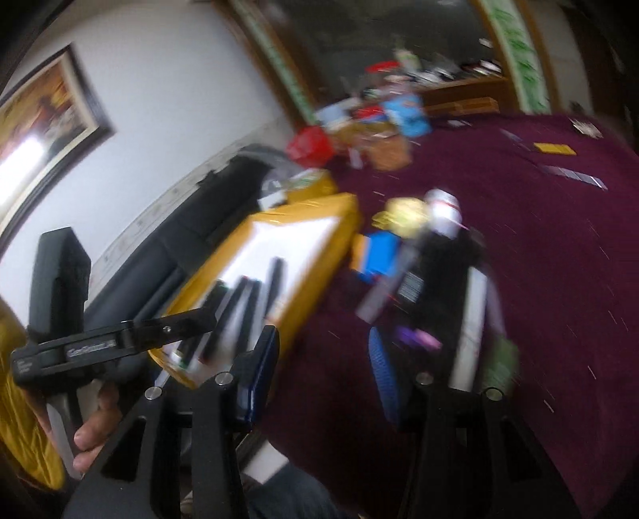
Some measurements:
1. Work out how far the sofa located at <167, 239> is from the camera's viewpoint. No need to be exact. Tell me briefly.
About 105 centimetres from the camera.
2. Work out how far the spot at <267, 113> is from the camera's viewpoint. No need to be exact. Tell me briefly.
About 159 centimetres from the camera.
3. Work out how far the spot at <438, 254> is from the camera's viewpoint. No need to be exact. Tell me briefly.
About 21 centimetres from the camera.
